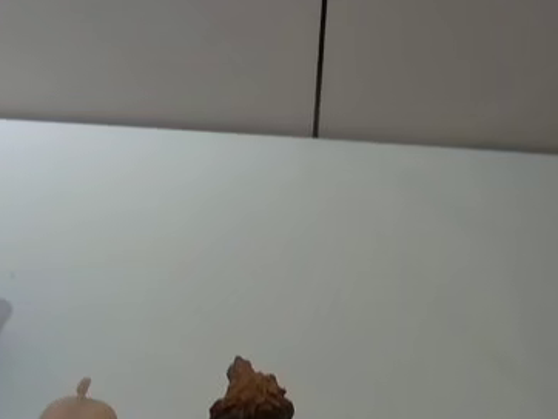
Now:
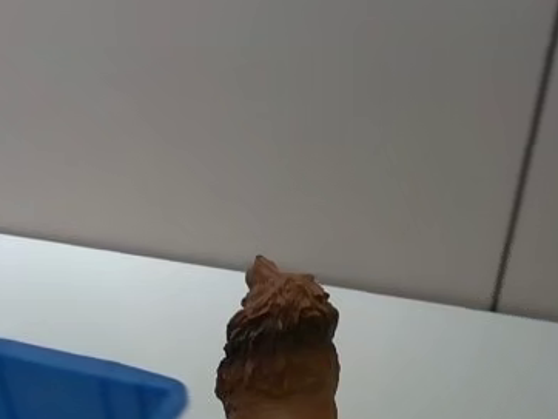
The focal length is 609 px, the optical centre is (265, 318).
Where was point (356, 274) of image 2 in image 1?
[172, 114]
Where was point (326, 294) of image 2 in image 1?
moved
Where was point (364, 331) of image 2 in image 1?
[172, 167]
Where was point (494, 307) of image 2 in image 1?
[315, 132]
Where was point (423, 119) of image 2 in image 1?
out of view
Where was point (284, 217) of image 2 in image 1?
[86, 55]
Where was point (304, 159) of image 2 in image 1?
out of view
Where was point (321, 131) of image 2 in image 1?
out of view
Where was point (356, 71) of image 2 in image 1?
out of view
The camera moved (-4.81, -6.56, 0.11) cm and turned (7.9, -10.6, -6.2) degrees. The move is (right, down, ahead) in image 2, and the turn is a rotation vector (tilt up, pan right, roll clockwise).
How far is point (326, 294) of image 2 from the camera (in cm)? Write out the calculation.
Same point in image 1: it moved, so can't triangulate
Estimated depth ~ 15.8 cm
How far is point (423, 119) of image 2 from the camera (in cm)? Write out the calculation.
Same point in image 1: out of view, so can't triangulate
Estimated depth ~ 46.0 cm
